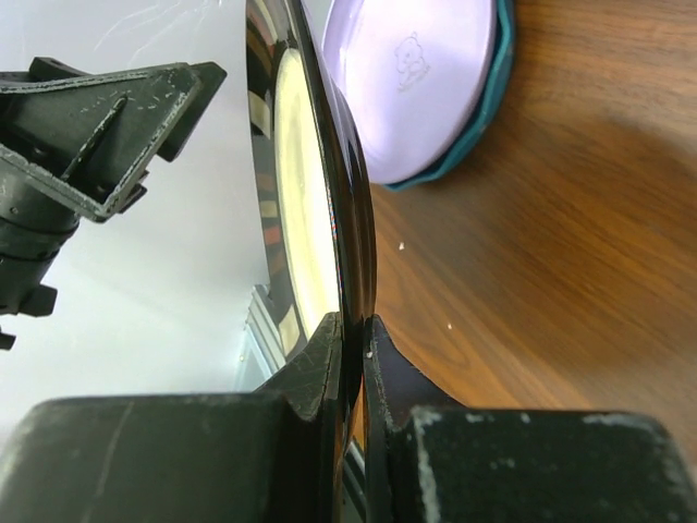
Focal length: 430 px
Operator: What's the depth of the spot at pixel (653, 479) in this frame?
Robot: 3.0 centimetres
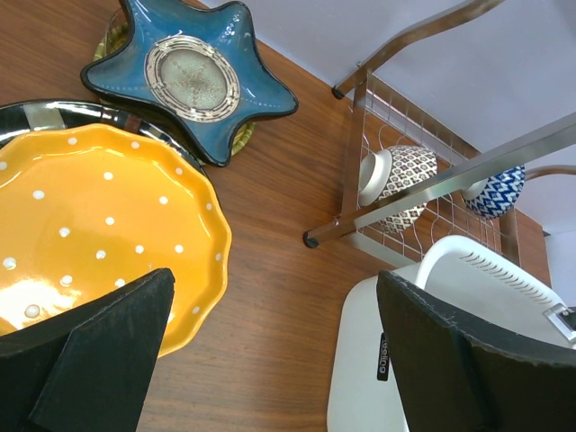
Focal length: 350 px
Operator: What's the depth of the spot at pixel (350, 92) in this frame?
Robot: 57.3 centimetres
